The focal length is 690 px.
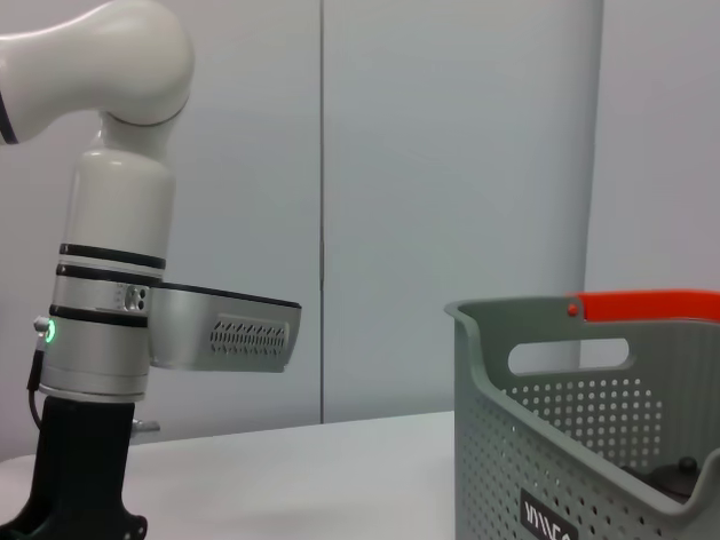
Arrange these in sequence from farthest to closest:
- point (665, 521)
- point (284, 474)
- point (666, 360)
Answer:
point (284, 474) → point (666, 360) → point (665, 521)

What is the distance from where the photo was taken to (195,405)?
0.798 meters

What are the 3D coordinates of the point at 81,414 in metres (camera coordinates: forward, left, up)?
(0.413, 0.164, -0.085)

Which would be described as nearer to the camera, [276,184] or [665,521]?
[665,521]

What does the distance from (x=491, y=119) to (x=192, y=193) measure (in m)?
0.364

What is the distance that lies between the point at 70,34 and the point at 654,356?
48.9 centimetres

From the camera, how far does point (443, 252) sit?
85.6cm

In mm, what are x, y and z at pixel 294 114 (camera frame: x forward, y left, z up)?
(778, 73, 173)

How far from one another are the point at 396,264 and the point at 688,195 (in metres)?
0.326

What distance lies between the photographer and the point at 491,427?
0.433 m

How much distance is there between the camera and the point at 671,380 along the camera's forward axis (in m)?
0.577

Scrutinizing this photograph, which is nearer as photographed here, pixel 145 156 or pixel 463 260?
pixel 145 156

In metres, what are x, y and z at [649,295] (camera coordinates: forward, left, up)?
(0.571, -0.237, -0.021)

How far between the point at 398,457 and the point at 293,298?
224mm

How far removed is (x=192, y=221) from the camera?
768 mm

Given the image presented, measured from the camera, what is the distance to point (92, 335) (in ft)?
1.372

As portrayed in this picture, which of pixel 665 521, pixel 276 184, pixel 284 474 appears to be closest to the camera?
pixel 665 521

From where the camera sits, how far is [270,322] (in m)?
0.466

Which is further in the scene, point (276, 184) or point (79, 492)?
point (276, 184)

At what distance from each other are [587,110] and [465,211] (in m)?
0.198

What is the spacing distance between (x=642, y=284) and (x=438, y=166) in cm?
26.7

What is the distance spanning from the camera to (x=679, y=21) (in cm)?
70.7

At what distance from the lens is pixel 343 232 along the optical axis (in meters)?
0.818
